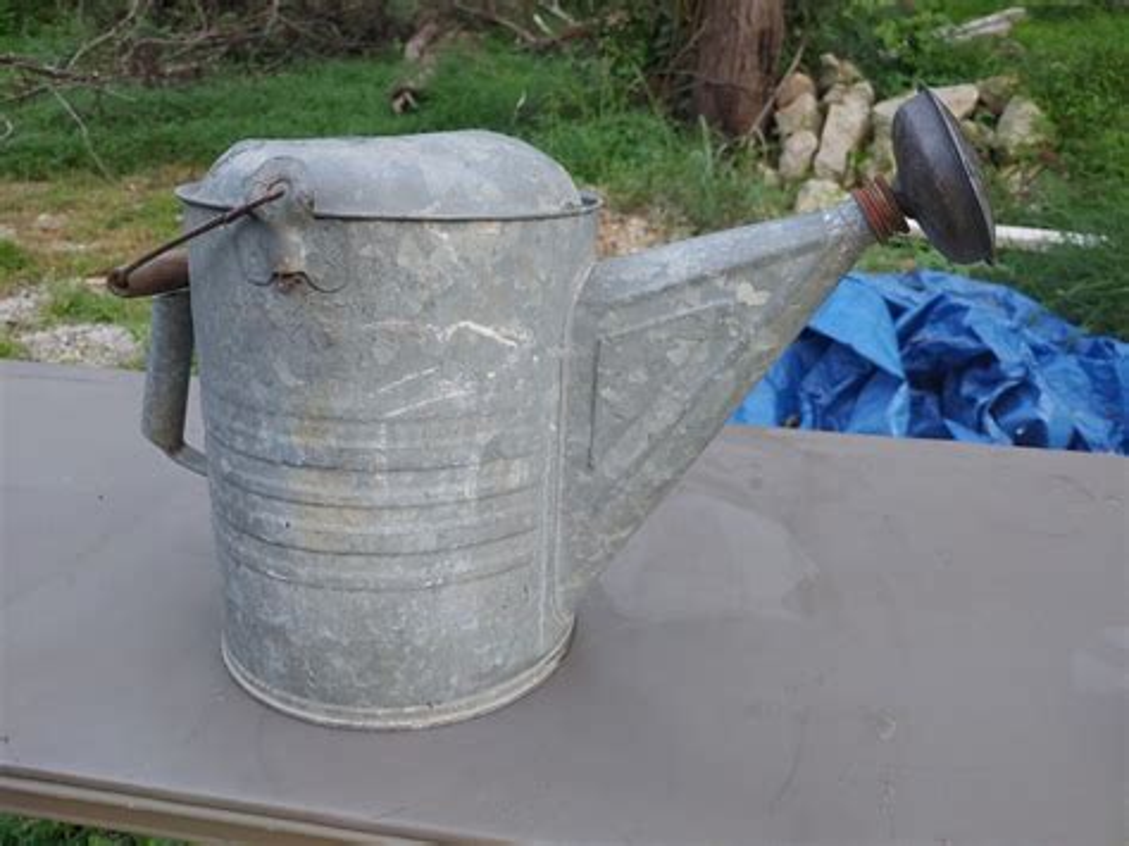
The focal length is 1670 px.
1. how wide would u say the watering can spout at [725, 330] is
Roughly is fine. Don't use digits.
Ten centimetres.
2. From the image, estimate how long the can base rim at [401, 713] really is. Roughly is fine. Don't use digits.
Nineteen centimetres.
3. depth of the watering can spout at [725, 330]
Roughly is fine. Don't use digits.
Ninety-eight centimetres.
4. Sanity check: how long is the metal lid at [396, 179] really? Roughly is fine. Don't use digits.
Twenty-two centimetres.
